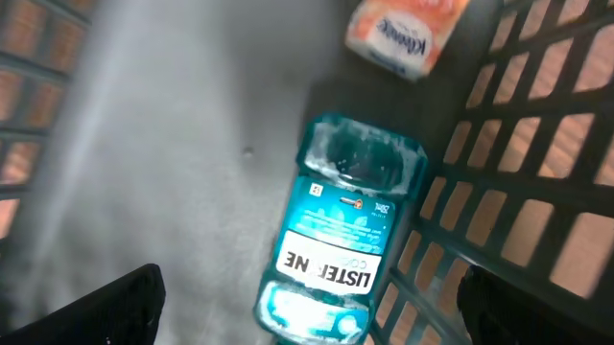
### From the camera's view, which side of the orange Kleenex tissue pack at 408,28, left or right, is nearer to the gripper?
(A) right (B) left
(B)

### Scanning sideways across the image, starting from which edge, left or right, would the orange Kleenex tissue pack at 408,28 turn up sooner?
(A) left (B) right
(B)

